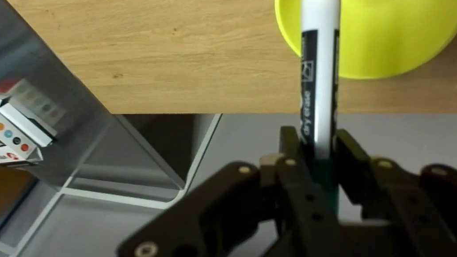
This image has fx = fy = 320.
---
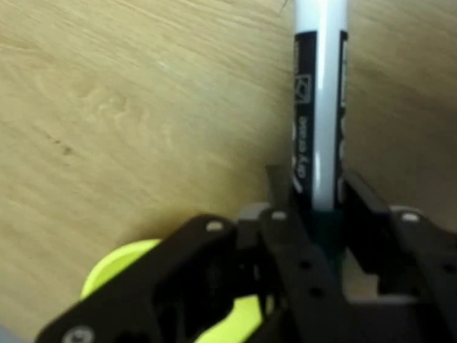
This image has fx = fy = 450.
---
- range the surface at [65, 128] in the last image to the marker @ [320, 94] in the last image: 0.271 m
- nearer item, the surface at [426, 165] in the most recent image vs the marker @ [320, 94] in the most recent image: The marker @ [320, 94] in the most recent image
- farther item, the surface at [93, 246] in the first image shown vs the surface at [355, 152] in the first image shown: The surface at [93, 246] in the first image shown
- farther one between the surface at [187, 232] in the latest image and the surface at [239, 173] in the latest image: The surface at [239, 173] in the latest image
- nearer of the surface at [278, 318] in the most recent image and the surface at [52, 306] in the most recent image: The surface at [278, 318] in the most recent image
